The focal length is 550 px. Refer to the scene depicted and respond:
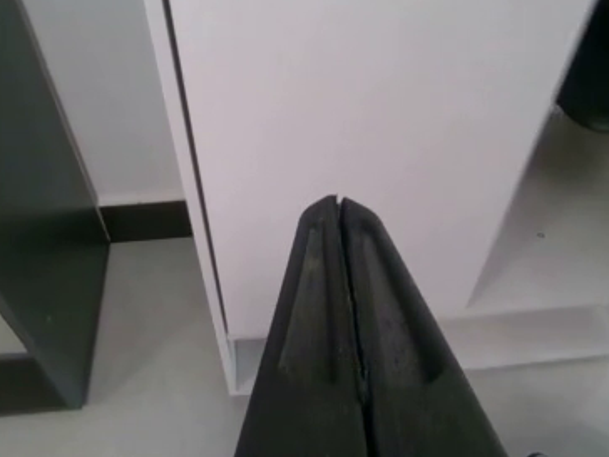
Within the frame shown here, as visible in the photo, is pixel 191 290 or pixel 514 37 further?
pixel 191 290

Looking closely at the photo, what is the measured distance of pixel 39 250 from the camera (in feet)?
1.812

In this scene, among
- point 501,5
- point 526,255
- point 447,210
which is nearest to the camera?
point 501,5

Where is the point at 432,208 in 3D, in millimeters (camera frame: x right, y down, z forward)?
(105, -16, 449)

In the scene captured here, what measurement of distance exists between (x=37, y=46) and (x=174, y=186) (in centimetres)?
24.2

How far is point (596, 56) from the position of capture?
1.627 feet

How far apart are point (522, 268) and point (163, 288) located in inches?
18.24

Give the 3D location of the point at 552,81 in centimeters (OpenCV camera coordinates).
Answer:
(16.8, -9.9, 37.1)

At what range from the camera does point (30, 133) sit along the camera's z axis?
0.553 meters

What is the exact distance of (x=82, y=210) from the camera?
0.700 metres

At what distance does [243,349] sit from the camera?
636mm

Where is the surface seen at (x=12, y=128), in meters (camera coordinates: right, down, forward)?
(-0.278, -0.095, 0.514)

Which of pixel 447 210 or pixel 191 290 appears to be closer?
pixel 447 210

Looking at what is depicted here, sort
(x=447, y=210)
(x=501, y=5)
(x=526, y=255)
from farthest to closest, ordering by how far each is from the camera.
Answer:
(x=526, y=255), (x=447, y=210), (x=501, y=5)

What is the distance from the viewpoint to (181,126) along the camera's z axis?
35.8 centimetres

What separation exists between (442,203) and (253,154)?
163mm

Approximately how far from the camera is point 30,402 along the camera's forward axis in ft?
2.019

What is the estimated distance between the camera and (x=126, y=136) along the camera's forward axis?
2.262ft

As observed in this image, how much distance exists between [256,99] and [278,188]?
8.1 centimetres

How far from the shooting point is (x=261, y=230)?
1.453 ft

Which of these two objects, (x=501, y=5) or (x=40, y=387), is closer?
(x=501, y=5)

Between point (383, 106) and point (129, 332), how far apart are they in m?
0.491

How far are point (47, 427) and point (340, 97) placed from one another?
1.694 feet
